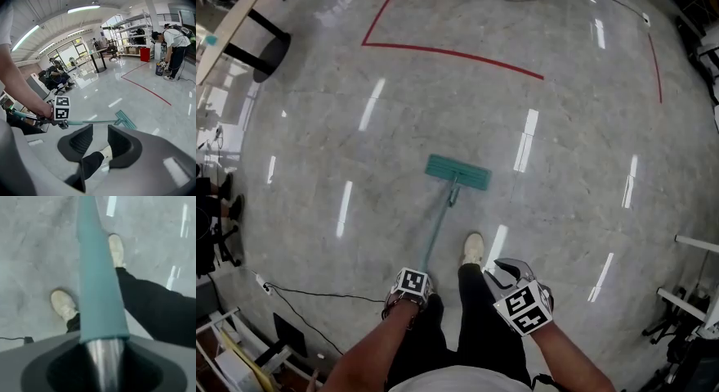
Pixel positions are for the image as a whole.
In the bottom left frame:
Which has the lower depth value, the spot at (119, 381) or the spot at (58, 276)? spot at (119, 381)
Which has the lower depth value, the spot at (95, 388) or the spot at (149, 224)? spot at (95, 388)
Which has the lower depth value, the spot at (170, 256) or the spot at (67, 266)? spot at (67, 266)
